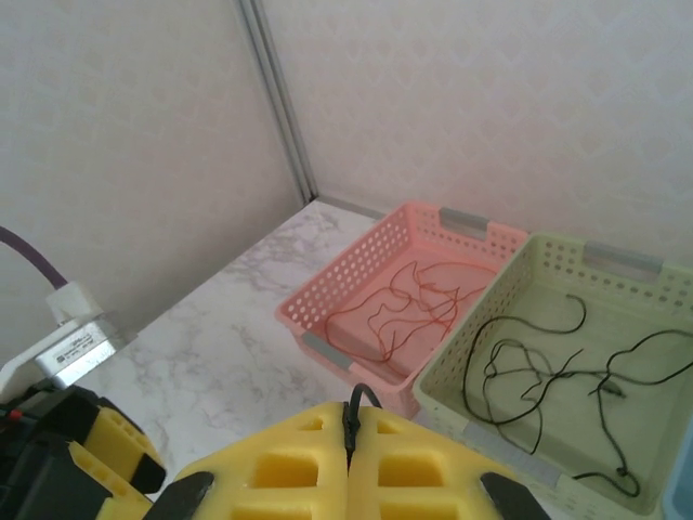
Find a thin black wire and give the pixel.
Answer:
[357,395]

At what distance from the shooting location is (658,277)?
478mm

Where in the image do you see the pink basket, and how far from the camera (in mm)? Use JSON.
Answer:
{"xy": [347, 265], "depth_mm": 625}

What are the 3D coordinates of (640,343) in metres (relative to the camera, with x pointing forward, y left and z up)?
(0.485, -0.337, -0.092)

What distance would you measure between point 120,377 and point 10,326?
175mm

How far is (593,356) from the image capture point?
488 mm

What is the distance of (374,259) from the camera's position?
66.2 cm

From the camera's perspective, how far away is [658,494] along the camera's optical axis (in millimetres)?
323

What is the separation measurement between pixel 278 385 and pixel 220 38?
58.4 centimetres

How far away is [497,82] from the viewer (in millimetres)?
523

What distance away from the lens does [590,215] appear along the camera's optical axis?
550mm

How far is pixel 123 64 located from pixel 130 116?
74 mm

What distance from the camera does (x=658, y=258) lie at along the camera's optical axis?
1.717 ft

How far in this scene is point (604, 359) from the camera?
48.2 centimetres

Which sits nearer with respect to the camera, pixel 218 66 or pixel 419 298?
pixel 419 298

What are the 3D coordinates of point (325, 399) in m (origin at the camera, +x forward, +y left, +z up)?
(0.534, 0.027, -0.170)

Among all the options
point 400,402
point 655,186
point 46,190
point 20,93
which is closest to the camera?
point 400,402

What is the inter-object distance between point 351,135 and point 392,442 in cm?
74.8

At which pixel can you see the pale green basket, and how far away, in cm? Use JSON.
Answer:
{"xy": [476, 309], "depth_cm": 48.1}

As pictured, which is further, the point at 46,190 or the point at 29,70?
the point at 46,190
